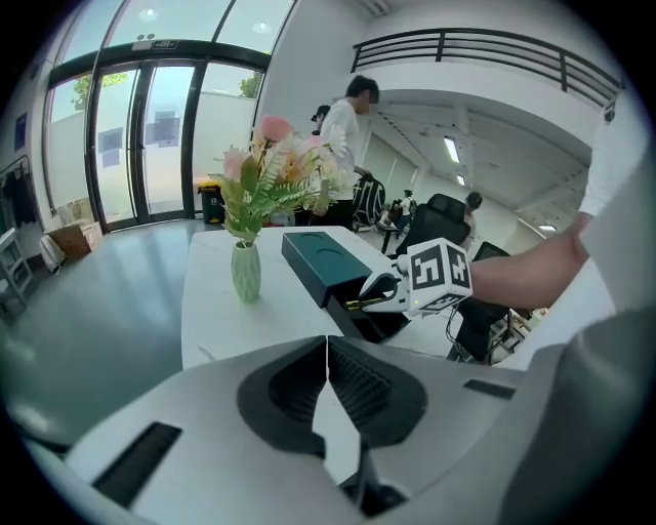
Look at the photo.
Estimate the camera's range to the knife at pixel x=362, y=303. Use millimeters. Format: JSON
=> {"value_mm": 311}
Estimate the camera's range to the surface at x=258, y=263. Use millimeters. Format: JSON
=> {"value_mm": 274}
Estimate the camera's range to the surface at x=438, y=136. Use millimeters. Format: JSON
=> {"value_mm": 2475}
